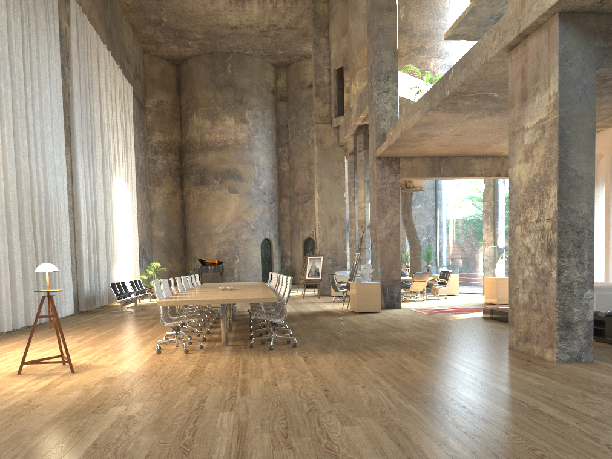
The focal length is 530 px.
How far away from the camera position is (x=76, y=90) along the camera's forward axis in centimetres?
1527

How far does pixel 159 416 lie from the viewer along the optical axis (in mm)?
4113

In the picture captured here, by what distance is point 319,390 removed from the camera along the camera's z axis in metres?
4.84

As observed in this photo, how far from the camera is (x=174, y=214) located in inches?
1078

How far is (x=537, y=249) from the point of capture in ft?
20.9

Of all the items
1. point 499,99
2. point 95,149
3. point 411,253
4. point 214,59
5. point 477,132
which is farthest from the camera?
point 214,59

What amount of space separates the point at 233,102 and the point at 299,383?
2342cm

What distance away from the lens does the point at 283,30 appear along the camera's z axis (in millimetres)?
24929

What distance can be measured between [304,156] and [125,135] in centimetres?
977

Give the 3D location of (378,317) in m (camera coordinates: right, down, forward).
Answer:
(1.57, 1.92, 11.48)

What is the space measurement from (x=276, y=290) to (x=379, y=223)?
4382 millimetres

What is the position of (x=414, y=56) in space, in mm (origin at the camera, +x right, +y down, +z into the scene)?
(3296, -5166, 16942)

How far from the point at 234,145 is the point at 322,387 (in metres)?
22.9

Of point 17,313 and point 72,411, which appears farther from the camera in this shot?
point 17,313

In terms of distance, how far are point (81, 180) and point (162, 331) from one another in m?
7.08

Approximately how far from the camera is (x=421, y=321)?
34.6 ft

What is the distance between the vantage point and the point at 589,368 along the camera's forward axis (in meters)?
5.56

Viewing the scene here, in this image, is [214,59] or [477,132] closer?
[477,132]

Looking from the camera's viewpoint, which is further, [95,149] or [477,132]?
[95,149]

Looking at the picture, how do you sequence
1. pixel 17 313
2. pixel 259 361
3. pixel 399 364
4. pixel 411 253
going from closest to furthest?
pixel 399 364 < pixel 259 361 < pixel 17 313 < pixel 411 253

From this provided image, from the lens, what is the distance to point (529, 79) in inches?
264

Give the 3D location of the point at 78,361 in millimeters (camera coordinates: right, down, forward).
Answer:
(-2991, 1721, 6817)

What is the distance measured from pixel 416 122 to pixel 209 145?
17.9 metres
